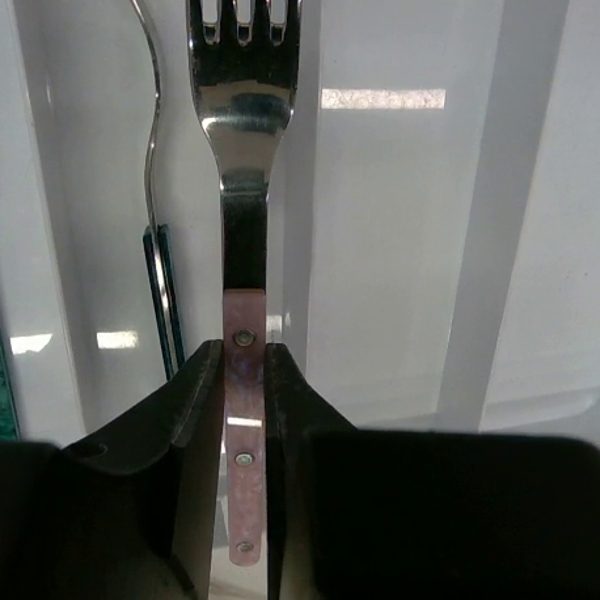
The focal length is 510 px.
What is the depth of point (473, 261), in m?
0.22
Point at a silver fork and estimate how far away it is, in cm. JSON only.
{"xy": [244, 66], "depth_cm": 13.1}
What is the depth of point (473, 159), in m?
0.20
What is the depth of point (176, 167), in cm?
17.4
